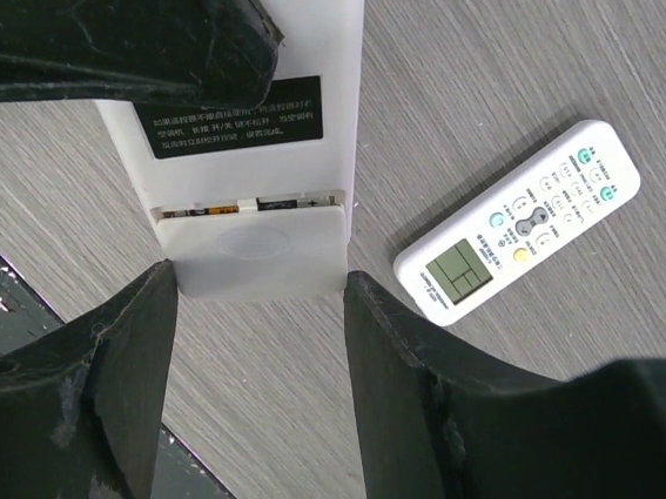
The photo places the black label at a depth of 10.5 centimetres.
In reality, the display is 2.5 centimetres wide.
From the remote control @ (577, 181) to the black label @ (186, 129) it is 23.3 centimetres.
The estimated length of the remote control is 13.1 centimetres.
